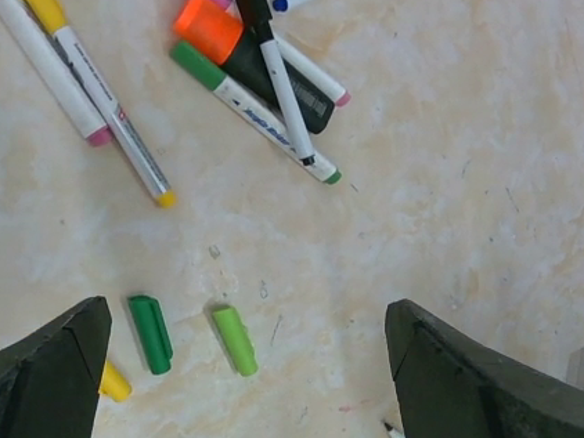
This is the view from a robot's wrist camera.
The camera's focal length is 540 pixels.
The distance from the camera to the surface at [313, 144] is 0.338 meters.
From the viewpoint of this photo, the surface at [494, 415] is 0.086 meters away.
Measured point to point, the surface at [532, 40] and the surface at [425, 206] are 0.179 meters apart.
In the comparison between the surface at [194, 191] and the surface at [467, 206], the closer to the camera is the surface at [194, 191].
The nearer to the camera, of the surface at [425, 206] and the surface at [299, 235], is the surface at [299, 235].
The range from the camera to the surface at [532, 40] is 0.452 meters.
